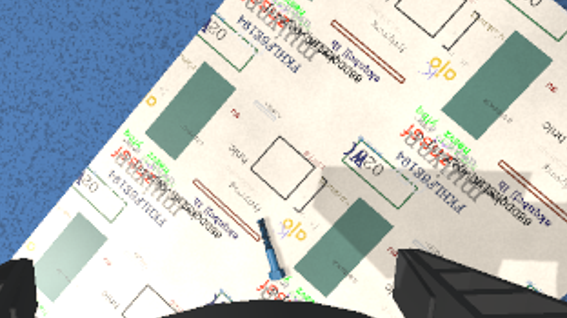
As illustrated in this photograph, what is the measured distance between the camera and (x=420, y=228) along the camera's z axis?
23.4 centimetres

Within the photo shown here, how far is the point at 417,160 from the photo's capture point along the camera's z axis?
0.235 m

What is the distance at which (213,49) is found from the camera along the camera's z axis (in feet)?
0.789

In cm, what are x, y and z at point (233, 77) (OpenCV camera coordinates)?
(-1.7, -2.7, 24.0)

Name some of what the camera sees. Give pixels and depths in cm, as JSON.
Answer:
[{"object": "book", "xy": [360, 139], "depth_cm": 23.6}, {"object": "bolt", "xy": [269, 253], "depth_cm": 23.4}]

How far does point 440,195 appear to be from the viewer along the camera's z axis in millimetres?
234

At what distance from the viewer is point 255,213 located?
238 millimetres

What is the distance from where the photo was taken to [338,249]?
236 mm

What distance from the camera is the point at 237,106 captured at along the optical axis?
0.786ft

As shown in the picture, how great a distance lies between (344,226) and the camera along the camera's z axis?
9.29 inches
